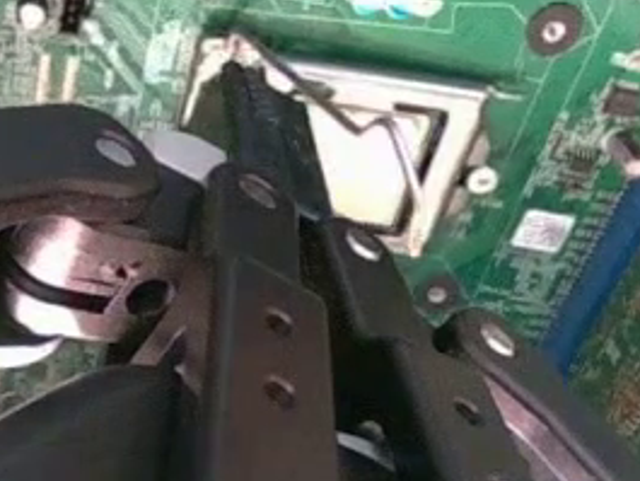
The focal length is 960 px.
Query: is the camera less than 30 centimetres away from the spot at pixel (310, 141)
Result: yes
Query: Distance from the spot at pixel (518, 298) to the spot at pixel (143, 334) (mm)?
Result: 160 millimetres
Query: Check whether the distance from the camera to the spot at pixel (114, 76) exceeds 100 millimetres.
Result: yes
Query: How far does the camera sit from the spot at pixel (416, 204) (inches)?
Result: 9.1 inches
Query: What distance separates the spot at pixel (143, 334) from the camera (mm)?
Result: 118 millimetres
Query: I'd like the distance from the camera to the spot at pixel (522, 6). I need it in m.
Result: 0.210 metres
